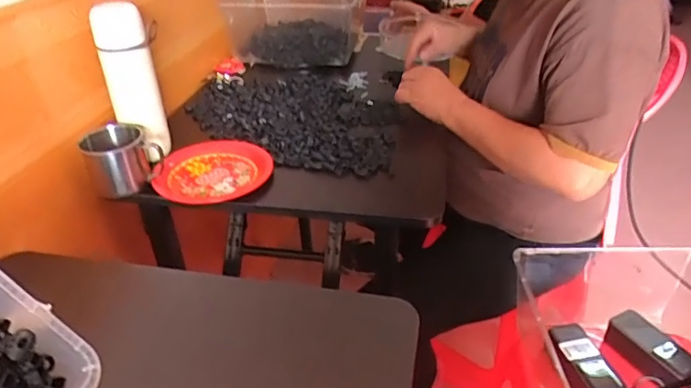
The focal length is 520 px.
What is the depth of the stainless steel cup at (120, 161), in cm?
72.9
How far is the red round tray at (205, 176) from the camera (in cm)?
77.1
